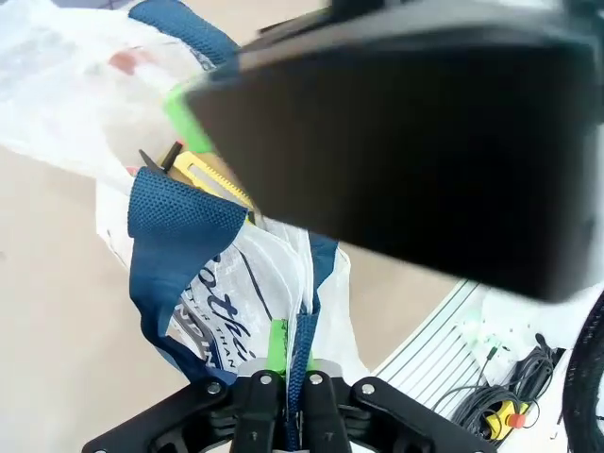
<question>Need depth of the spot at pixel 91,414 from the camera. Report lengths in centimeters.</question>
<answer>32.2 cm</answer>
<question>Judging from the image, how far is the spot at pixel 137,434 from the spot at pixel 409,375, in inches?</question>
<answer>23.7 in</answer>
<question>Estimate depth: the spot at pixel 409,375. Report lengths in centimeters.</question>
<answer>57.7 cm</answer>
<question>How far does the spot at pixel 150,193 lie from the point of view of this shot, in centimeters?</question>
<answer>10.5 cm</answer>
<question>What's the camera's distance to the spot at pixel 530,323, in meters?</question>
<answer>0.519 m</answer>
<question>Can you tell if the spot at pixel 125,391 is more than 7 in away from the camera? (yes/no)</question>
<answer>yes</answer>
